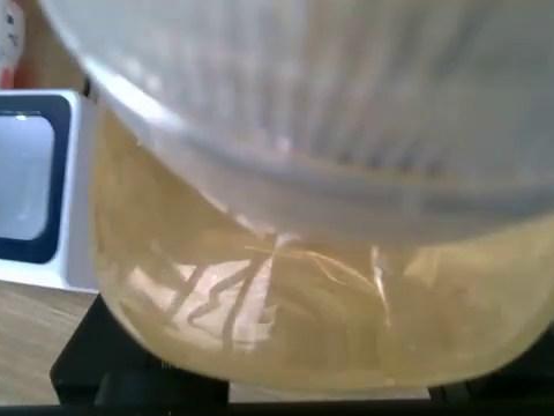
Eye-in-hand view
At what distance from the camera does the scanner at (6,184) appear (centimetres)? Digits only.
19.9

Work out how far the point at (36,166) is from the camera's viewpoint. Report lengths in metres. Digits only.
0.196

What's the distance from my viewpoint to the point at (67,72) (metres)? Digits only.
0.266

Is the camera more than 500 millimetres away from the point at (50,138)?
nope

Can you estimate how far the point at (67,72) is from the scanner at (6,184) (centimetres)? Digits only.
10.9

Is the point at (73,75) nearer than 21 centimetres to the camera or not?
nope

